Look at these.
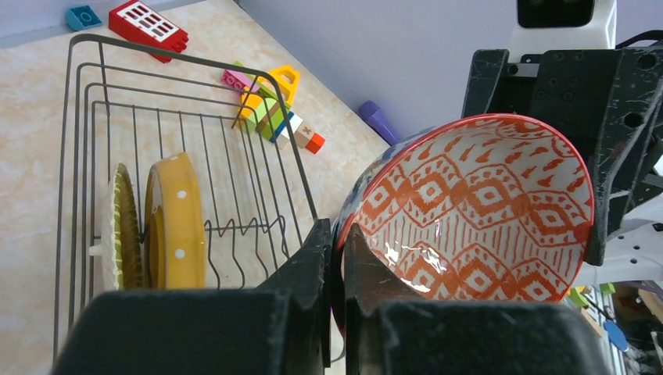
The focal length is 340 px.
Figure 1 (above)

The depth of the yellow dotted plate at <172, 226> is twenty-five centimetres.
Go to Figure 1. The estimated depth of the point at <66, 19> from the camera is fifty-one centimetres.
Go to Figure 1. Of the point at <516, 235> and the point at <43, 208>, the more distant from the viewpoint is the point at <43, 208>.
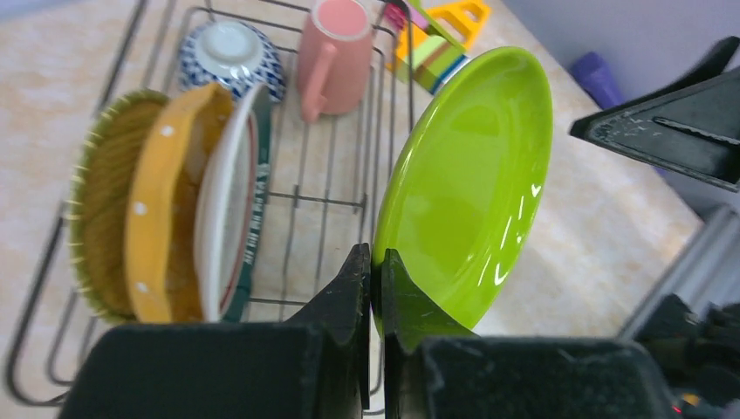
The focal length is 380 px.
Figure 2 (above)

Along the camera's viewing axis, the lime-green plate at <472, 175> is nineteen centimetres out.
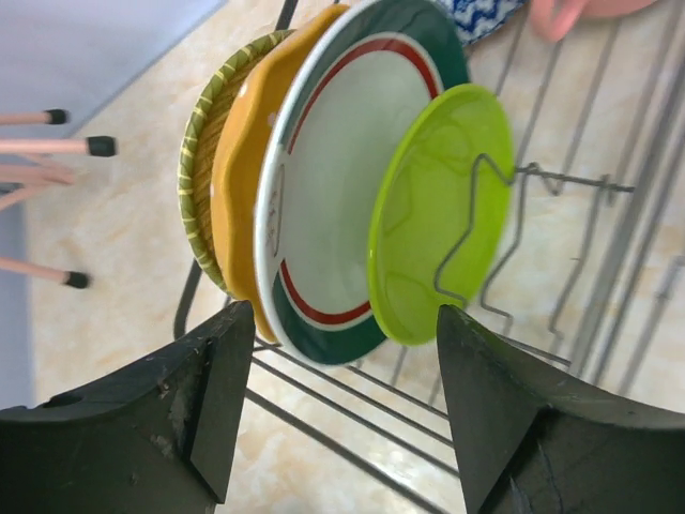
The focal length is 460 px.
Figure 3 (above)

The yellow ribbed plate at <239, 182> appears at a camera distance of twenty centimetres.
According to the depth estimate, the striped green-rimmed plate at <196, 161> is twenty-four centimetres from the camera.
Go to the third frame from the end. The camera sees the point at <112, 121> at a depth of forty-seven centimetres.
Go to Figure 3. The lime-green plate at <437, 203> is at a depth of twenty-five centimetres.
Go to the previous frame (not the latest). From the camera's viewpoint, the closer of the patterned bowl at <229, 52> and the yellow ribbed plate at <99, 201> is the yellow ribbed plate.
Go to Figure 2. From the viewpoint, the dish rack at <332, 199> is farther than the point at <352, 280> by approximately thirty-three centimetres.
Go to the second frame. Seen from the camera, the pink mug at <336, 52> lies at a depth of thirty-six centimetres.
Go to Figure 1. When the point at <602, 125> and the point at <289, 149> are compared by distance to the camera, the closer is the point at <602, 125>.
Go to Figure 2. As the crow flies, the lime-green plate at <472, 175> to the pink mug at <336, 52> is twenty-three centimetres.
